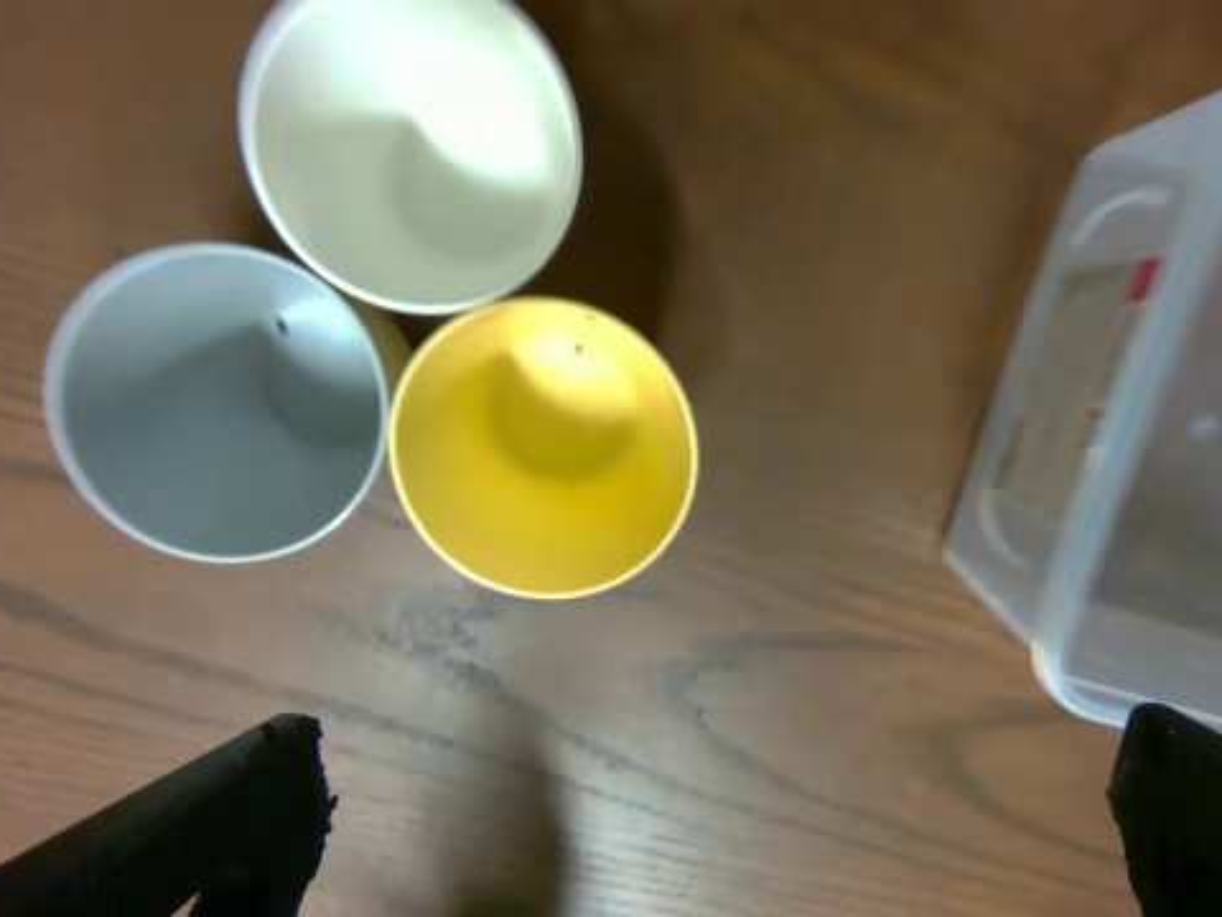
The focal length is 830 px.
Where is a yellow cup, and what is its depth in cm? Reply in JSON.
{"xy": [540, 447], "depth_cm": 28.3}
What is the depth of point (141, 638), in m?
0.287
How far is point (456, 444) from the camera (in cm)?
24.6
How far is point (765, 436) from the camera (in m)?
0.300
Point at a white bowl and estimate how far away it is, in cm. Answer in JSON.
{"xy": [406, 98], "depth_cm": 22.2}
